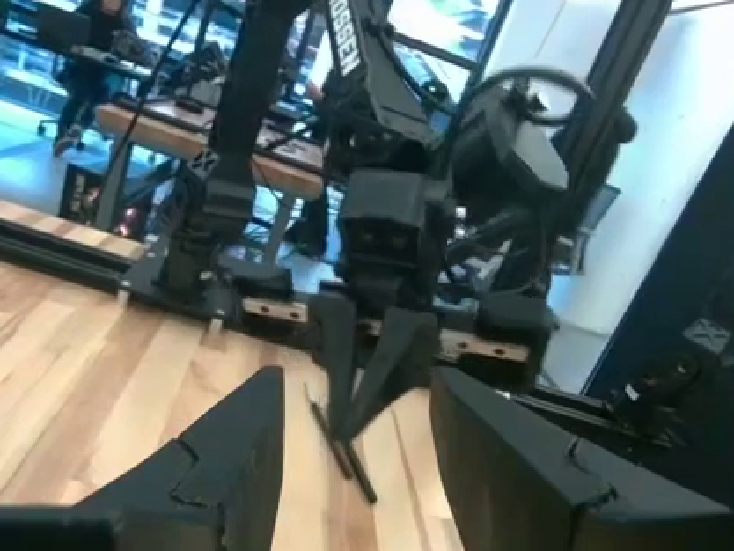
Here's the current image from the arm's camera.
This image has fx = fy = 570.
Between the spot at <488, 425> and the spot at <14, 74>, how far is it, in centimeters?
457 centimeters.

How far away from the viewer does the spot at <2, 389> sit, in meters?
0.41 meters.

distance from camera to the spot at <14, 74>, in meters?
3.70 meters.

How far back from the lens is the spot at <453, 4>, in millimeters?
4093 millimeters.

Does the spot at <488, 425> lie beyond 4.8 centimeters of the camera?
Yes.

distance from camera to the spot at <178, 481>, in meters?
0.06 meters.

